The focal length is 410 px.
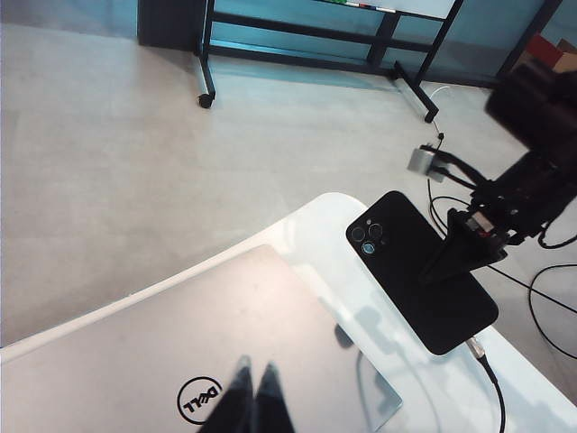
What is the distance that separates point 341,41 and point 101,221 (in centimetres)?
171.5

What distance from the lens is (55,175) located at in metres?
1.364

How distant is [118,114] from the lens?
1.662 metres

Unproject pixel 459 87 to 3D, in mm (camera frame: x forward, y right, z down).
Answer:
(2777, 1101, -876)

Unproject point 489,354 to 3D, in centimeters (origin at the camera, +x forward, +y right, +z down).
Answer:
(49.7, 23.4, 16.6)

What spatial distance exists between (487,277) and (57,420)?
1533mm

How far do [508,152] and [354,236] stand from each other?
2199mm

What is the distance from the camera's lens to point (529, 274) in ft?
5.336

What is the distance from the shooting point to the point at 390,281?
443mm

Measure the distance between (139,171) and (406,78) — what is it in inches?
67.71

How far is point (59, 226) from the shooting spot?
123.7 cm

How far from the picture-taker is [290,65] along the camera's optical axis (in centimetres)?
235.7

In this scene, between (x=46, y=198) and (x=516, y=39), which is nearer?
(x=46, y=198)

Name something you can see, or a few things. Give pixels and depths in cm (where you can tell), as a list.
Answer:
- black phone [416,275]: 42.7 cm
- white table [317,225]: 56.9 cm
- cord [499,394]

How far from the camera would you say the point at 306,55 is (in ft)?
7.720

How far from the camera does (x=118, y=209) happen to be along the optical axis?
1338mm

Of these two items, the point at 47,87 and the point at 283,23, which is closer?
the point at 47,87

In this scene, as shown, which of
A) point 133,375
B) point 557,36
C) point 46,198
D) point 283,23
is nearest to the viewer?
point 133,375
